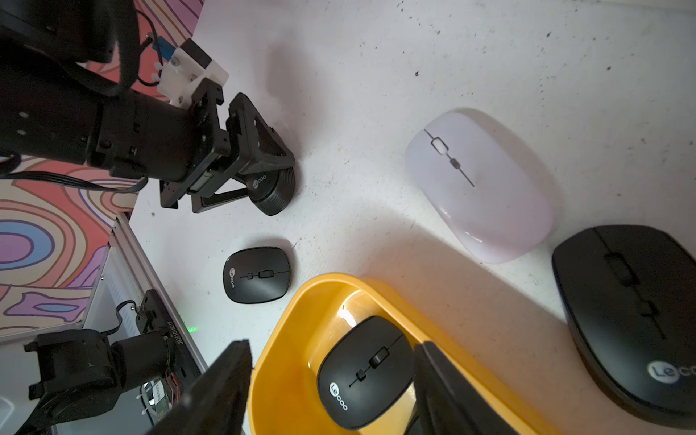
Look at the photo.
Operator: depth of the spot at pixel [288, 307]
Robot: It's 19.0 centimetres away.
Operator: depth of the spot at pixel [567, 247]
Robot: It's 14.8 centimetres away.
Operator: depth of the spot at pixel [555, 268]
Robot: It's 14.9 centimetres away.
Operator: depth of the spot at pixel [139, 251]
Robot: It's 44.8 centimetres away.
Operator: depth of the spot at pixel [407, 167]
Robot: It's 20.5 centimetres away.
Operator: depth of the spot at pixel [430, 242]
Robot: It's 20.5 centimetres away.
